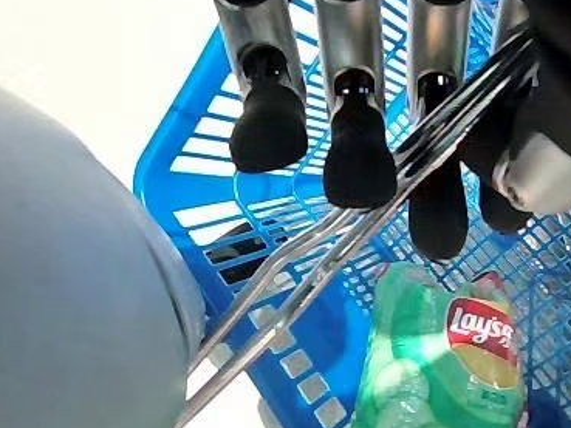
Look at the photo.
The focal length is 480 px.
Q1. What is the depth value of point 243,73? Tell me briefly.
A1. It's about 136 mm away.

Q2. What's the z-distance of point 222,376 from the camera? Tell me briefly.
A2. I'd say 184 mm.

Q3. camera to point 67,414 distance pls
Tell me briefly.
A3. It's 125 mm away.

